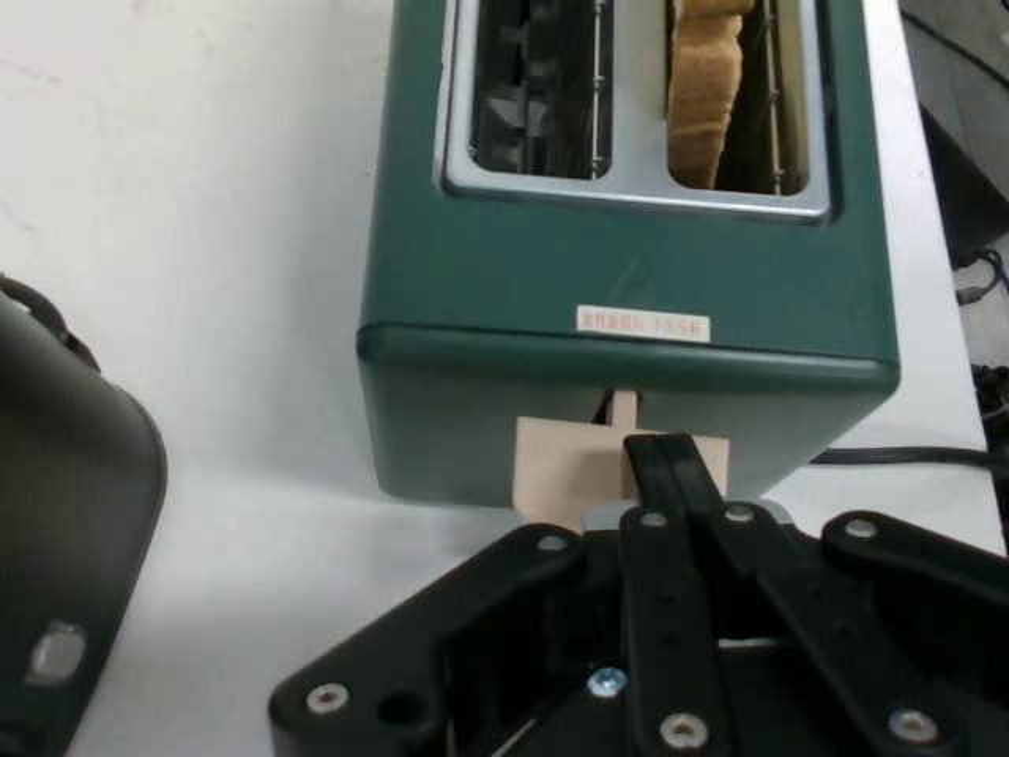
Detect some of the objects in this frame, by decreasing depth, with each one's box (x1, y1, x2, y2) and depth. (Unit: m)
black plastic object: [921, 107, 1009, 268], 1.053 m
black plastic object: [0, 278, 166, 757], 0.285 m
green toaster: [356, 0, 900, 505], 0.220 m
bread slice: [668, 0, 754, 189], 0.220 m
black plastic object: [270, 437, 1009, 757], 0.114 m

